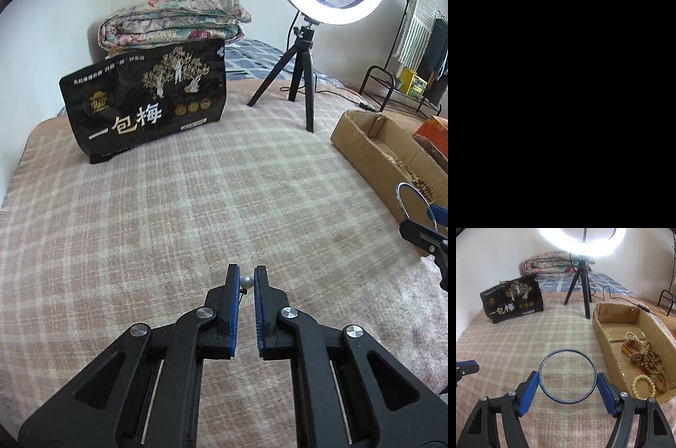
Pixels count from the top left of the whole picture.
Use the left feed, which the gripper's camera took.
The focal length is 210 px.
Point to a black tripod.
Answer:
[299, 71]

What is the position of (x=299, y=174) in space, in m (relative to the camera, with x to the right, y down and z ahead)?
(0.102, -0.067, 0.271)

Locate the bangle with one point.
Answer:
[403,193]

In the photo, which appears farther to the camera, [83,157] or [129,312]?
[83,157]

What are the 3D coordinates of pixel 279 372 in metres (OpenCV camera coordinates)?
(0.044, 0.128, 0.145)

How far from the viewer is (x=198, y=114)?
29.9cm

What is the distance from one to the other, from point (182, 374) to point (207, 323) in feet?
0.088

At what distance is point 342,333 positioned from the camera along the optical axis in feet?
0.214

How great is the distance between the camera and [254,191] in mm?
249

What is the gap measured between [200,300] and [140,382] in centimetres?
12.9

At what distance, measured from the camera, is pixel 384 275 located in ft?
0.625

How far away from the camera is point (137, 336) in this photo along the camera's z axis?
0.219 ft

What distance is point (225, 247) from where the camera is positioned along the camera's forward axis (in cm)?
20.8

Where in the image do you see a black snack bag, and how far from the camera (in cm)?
(144,103), 24.6 cm

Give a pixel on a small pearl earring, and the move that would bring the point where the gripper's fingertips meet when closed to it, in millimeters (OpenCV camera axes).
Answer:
(246,282), offset (0, 2, -14)

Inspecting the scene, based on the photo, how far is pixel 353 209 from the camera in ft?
0.790

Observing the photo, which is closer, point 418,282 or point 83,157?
point 418,282

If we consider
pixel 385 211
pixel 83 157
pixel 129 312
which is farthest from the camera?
pixel 83 157

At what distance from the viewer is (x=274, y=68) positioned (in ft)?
1.021

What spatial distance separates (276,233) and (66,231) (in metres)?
0.246

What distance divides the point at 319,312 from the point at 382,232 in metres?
0.146
